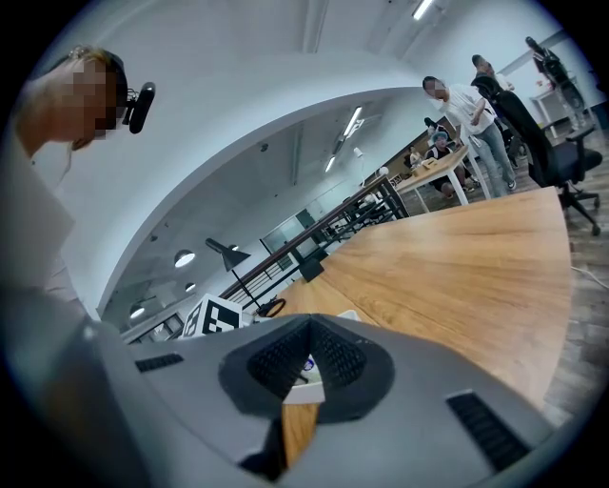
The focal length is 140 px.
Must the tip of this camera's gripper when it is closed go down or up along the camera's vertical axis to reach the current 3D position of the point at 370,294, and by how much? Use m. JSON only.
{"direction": "down", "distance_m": 0.080}

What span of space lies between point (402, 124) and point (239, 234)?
719.7cm

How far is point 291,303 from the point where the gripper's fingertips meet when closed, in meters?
0.584

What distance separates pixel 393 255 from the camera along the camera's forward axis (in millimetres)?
422

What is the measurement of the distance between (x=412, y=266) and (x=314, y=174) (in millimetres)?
6566

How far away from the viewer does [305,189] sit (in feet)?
19.877

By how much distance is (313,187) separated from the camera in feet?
20.016

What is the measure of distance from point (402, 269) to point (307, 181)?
20.883ft

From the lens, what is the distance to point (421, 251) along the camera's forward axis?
335 mm

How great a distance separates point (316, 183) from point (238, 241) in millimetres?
4217

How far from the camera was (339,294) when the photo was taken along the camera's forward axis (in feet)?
1.443

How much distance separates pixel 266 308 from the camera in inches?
28.77

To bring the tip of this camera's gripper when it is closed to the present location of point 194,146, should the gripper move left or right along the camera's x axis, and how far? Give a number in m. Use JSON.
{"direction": "left", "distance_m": 1.176}

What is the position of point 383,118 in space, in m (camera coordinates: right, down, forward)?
(2.517, -4.167, 3.610)

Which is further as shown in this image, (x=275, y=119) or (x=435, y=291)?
(x=275, y=119)

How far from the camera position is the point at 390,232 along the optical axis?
1.998 feet

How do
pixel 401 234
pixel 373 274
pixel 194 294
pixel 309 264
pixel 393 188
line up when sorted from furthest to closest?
pixel 194 294 → pixel 393 188 → pixel 309 264 → pixel 401 234 → pixel 373 274

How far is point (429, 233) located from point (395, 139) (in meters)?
5.588

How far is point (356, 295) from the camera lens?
14.73 inches

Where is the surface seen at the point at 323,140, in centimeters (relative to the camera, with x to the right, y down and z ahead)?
(53.2, -362.8, 447.2)

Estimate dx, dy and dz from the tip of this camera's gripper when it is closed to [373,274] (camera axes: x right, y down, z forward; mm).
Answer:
(205, 45, 301)

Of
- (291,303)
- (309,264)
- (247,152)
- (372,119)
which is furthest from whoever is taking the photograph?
(372,119)

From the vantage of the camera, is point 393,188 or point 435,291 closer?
point 435,291

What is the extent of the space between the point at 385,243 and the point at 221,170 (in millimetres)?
4146

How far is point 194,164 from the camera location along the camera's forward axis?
1.101 m

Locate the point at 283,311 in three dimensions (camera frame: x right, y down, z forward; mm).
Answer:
(-114, 314, 616)

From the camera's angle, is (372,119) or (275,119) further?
(372,119)
